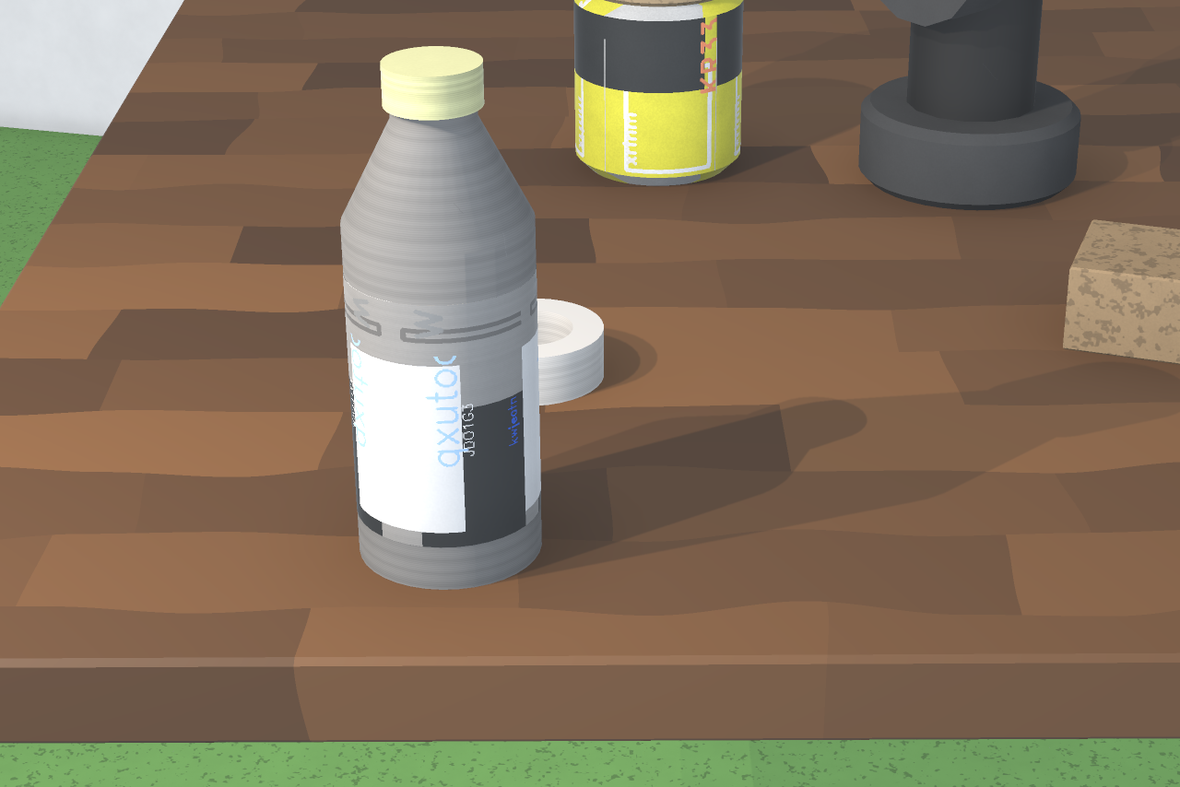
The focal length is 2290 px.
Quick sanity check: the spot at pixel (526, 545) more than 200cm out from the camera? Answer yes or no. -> no
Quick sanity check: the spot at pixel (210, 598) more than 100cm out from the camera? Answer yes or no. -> no
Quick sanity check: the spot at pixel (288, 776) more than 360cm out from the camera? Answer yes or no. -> no
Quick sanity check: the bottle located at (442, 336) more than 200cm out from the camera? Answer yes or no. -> no
